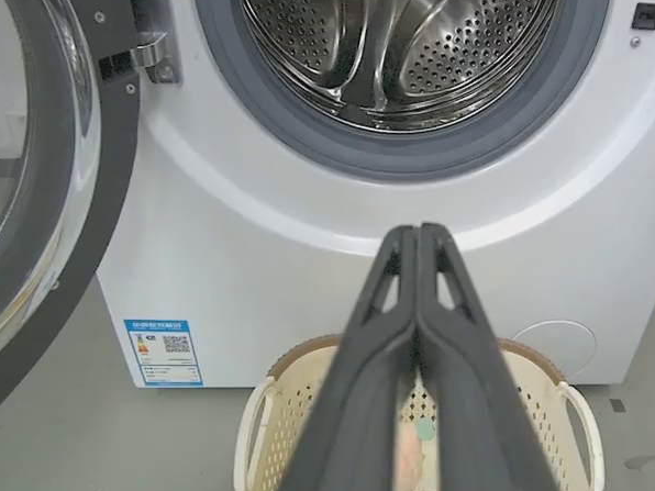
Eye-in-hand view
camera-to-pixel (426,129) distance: 51.5 cm
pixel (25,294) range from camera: 32.4 cm
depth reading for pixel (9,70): 35.6 cm
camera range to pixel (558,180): 49.7 cm
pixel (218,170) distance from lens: 53.3 cm
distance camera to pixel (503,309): 57.8 cm
